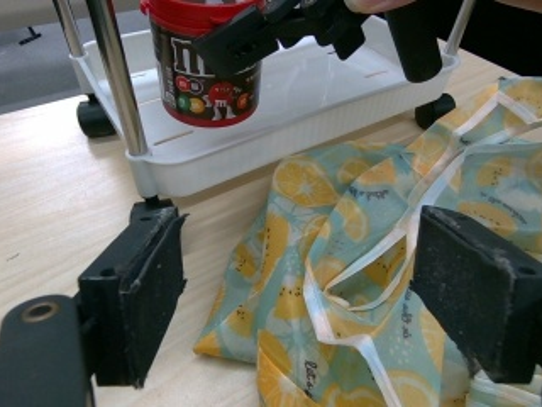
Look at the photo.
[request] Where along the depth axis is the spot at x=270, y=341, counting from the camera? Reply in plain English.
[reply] The spot at x=270, y=341 has a depth from the camera of 18.0 centimeters.
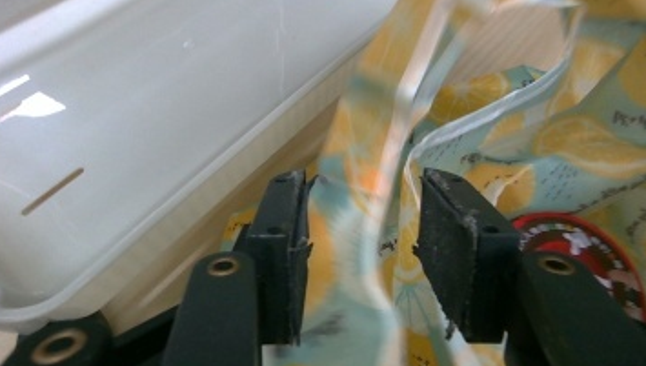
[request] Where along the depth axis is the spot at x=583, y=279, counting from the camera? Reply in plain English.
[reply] The spot at x=583, y=279 has a depth from the camera of 6.4 centimeters.
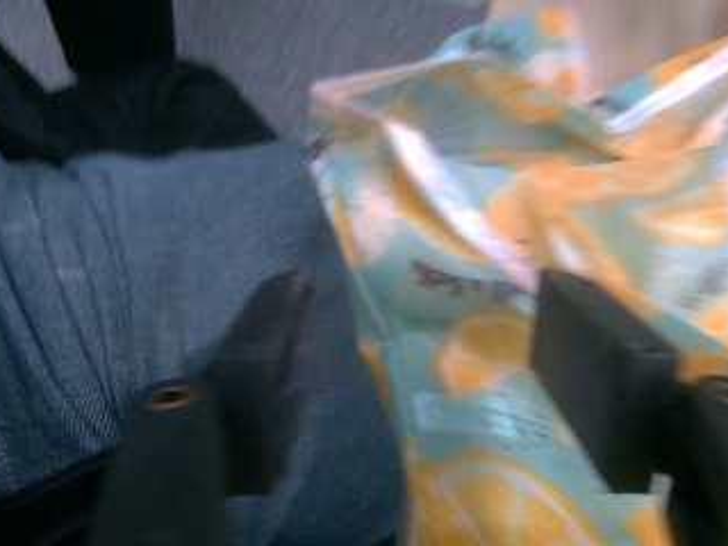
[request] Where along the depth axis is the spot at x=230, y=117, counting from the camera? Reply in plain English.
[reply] The spot at x=230, y=117 has a depth from the camera of 29.5 centimeters.
